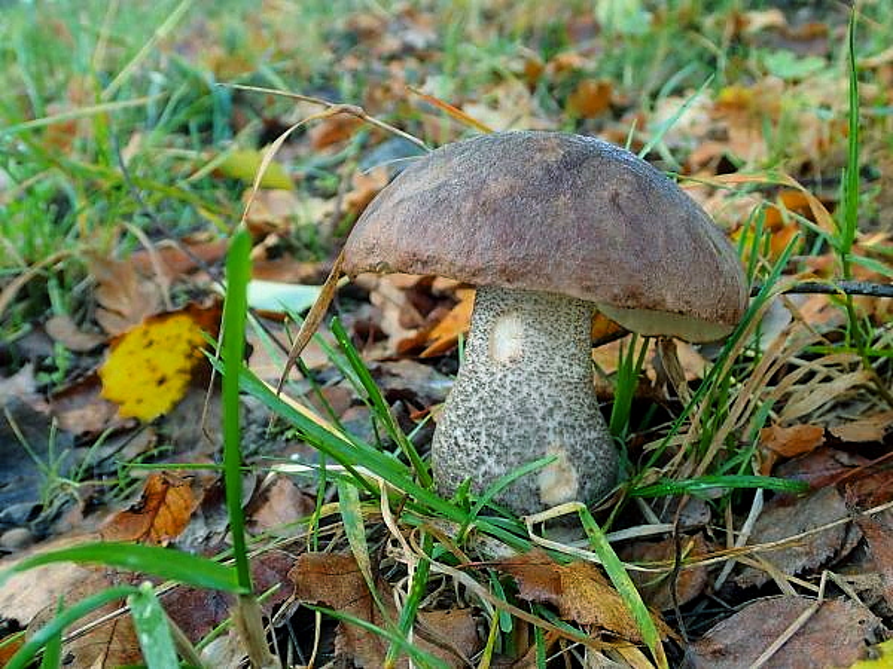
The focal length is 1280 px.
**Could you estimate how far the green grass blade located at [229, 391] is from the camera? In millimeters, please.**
Roughly 270 millimeters from the viewpoint.

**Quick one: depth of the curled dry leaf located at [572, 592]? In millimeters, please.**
It's 337 millimeters away.

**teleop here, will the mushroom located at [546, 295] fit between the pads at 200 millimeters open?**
yes

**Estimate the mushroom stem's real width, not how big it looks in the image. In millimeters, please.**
Probably around 44 millimeters.

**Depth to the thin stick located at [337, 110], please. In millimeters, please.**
386 millimeters or so.

